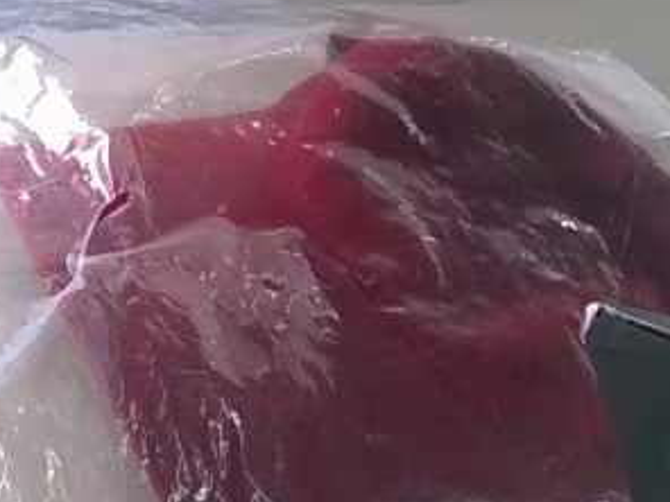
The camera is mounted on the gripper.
(1) Is the distance from the camera to point (641, 335) greater than the distance to point (3, 120)?
Solution: Nope
(2) Is the distance from the camera to point (91, 166) greater than the distance to point (646, 444)?
Solution: Yep
(3) Looking at this photo, what's the depth of point (35, 240)?
Solution: 16.9 cm or so.
(4) What distance separates point (41, 200) from the camera?
Solution: I'd say 17.5 cm.
(5) How long would a straight line from point (35, 240) to point (41, 200) be?
Solution: Just about 1.0 cm.
(6) Estimate the camera's range to point (53, 238).
Solution: I'd say 16.8 cm.
